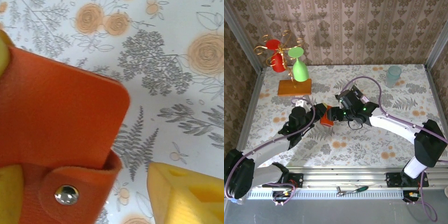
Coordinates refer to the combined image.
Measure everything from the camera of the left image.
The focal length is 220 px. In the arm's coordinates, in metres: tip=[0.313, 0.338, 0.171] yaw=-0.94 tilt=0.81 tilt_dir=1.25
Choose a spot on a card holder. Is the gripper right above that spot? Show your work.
Card holder: pixel (48, 118)
Spot straight below the gripper: (86, 175)
Gap right in the image ≈ -0.002 m
Gap up in the image ≈ 0.023 m
Image right, in the arm's axes = (cos(yaw), sin(yaw)) = (cos(-0.94), sin(-0.94)) = (0.590, -0.808)
Image up, in the arm's axes = (-sin(yaw), cos(yaw)) = (0.808, 0.590)
Move = gap right · image right + gap up · image up = -0.002 · (0.590, -0.808) + 0.023 · (0.808, 0.590) = (0.017, 0.015) m
Goal = tip + move = (0.313, 0.338) + (0.017, 0.015) = (0.330, 0.353) m
Length of the move = √(0.017² + 0.015²) = 0.023 m
Lined up (within 0.02 m)? 0.023 ≥ 0.02, so no
